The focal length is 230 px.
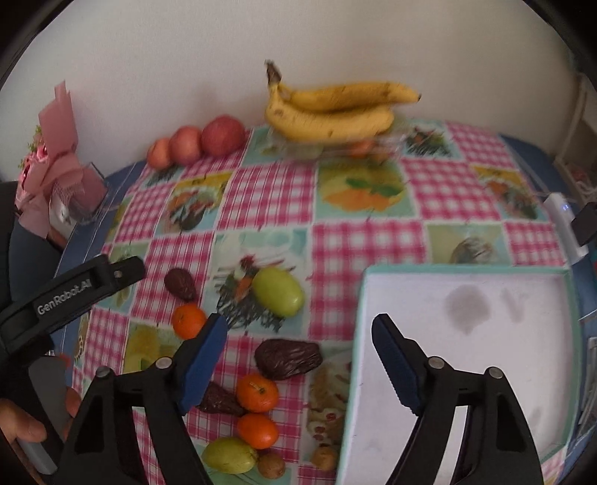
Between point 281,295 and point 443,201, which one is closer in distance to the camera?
point 281,295

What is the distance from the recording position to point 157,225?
0.995ft

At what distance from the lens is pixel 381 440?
0.136 meters

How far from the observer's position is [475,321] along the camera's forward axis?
163 millimetres

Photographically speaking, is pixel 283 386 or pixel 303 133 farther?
pixel 303 133

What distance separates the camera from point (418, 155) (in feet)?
0.905

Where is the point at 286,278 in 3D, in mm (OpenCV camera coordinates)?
(-9, 19, 193)

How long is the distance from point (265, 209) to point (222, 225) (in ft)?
0.189

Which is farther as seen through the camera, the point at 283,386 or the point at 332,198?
the point at 332,198

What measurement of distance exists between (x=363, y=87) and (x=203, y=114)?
312 millimetres

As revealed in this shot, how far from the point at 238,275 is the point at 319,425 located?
0.558ft

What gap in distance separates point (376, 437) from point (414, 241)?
0.189 m

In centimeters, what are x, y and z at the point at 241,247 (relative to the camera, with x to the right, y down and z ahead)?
(-6.3, -1.0, 25.2)

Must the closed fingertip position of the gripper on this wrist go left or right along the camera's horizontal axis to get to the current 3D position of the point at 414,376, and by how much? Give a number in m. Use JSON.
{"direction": "right", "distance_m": 0.040}

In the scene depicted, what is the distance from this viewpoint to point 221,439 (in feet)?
0.460

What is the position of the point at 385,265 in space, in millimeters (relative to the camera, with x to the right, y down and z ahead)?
(74, 7, 182)

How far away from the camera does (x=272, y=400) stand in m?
0.156

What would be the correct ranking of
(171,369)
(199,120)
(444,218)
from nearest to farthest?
1. (171,369)
2. (444,218)
3. (199,120)

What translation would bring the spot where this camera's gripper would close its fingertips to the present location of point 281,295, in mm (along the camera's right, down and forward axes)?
(-14, -5, 58)

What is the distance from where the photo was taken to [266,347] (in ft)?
0.559

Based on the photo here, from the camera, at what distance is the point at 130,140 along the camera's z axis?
39.9cm

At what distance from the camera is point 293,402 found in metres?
0.170

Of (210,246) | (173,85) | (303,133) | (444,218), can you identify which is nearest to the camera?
(444,218)

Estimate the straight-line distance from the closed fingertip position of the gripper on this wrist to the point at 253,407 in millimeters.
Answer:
93

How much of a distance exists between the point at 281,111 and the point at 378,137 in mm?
120

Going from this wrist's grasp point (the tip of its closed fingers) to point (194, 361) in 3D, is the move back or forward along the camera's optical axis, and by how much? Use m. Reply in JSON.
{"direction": "back", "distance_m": 0.056}

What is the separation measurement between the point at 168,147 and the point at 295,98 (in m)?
0.256
